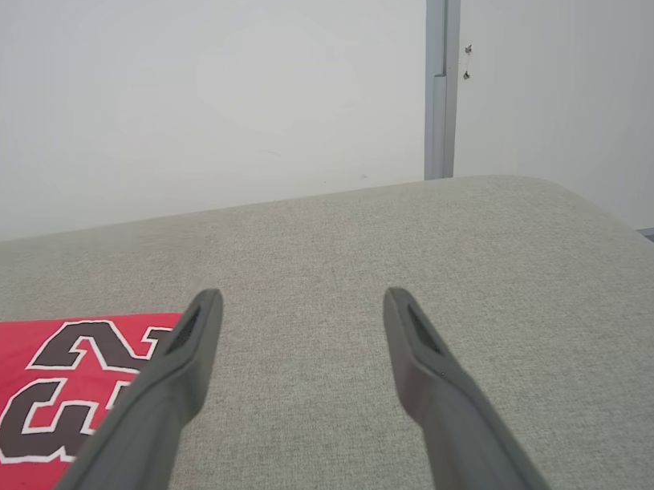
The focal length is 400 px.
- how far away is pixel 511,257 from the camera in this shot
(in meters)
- 0.338 m
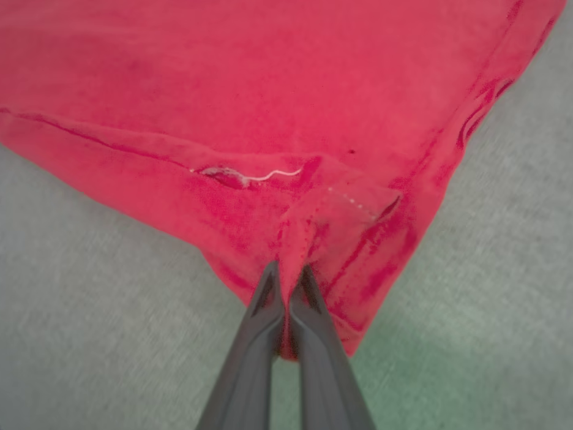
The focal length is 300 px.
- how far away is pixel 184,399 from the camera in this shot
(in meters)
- 0.125 m
